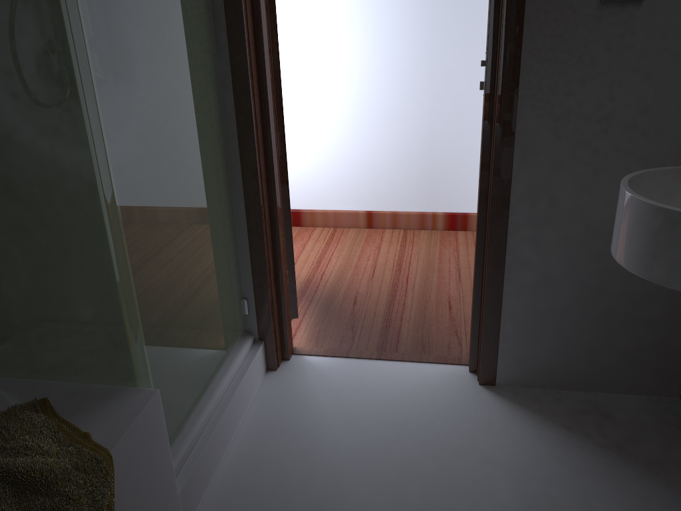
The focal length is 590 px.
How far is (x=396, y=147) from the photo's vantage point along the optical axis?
343 cm

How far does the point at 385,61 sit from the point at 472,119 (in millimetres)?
581

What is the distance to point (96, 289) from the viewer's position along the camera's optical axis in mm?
1321

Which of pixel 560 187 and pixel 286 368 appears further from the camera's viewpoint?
pixel 286 368

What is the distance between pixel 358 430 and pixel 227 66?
1.22 m

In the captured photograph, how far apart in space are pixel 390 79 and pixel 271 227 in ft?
5.16

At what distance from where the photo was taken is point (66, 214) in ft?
4.13

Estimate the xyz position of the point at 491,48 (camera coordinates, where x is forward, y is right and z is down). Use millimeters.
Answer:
(1745, 446, -613)

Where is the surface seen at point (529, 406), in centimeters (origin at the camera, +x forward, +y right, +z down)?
(199, 64, 51)

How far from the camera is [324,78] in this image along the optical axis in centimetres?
335

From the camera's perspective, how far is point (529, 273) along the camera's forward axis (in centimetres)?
192

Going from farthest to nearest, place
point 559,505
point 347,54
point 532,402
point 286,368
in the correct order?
point 347,54
point 286,368
point 532,402
point 559,505

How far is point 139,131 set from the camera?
4.51 ft

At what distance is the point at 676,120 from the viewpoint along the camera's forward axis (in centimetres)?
167

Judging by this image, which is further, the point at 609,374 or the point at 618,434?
the point at 609,374

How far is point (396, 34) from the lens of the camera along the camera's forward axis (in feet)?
10.5

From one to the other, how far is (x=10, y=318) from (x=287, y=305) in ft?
3.38

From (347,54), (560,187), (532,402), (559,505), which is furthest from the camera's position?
(347,54)

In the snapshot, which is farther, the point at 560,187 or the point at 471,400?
the point at 471,400

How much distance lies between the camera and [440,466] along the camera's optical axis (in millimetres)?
1747

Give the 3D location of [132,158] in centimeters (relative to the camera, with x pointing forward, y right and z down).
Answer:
(135, -47, -22)

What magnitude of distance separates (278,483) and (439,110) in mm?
2295

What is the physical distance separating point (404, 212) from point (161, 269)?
7.34ft
